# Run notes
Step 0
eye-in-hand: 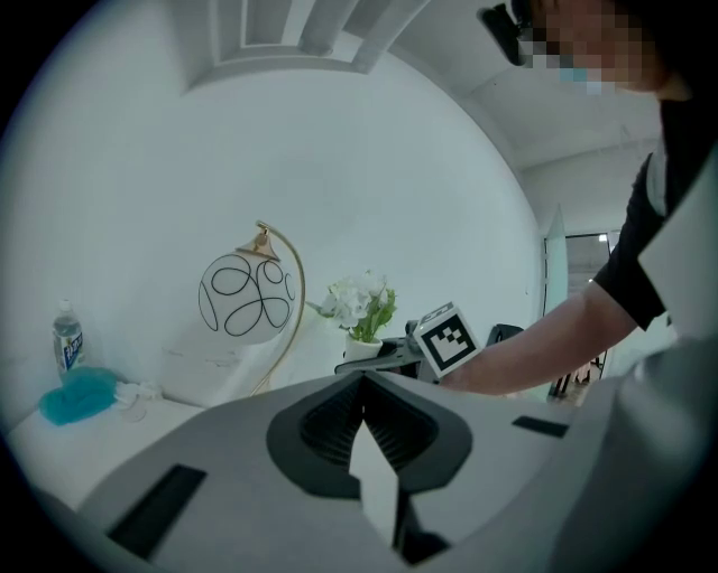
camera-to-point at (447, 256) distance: 0.571 metres
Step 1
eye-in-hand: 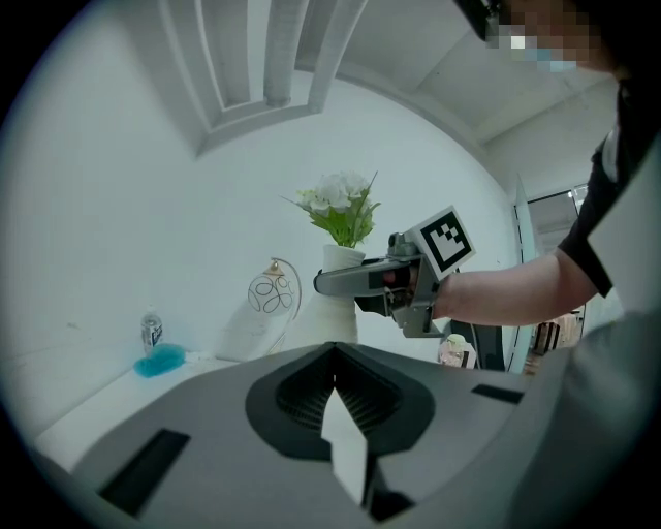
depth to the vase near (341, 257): 0.192 metres
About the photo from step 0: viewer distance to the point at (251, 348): 0.320 metres
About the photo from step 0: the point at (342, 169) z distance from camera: 0.396 metres
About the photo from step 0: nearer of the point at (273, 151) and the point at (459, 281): The point at (273, 151)
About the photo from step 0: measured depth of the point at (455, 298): 0.598 metres
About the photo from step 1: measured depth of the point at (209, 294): 0.487 metres
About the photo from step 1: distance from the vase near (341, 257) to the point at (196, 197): 0.687 metres
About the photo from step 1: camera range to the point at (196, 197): 0.491 metres
